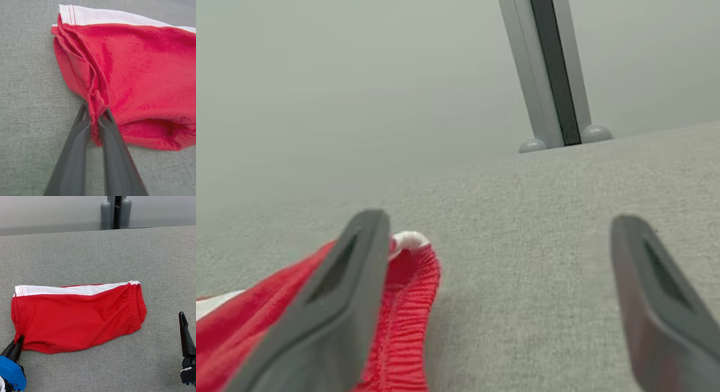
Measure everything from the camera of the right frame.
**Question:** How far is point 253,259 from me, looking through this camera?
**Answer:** 395 mm

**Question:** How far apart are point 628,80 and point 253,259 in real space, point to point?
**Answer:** 486 mm

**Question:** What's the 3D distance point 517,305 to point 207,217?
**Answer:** 359 mm

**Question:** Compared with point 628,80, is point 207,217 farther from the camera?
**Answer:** No

